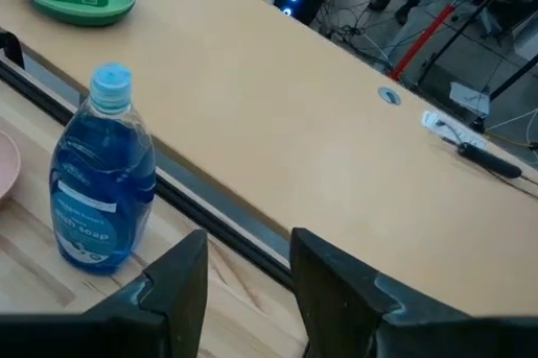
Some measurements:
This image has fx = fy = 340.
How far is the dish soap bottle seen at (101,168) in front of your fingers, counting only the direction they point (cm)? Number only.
17.3
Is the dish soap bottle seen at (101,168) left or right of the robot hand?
left
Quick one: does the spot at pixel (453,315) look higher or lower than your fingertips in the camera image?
lower
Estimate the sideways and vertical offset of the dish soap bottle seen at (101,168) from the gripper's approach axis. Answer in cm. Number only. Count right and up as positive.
-11.2, -2.9
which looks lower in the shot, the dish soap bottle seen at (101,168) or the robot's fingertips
the robot's fingertips
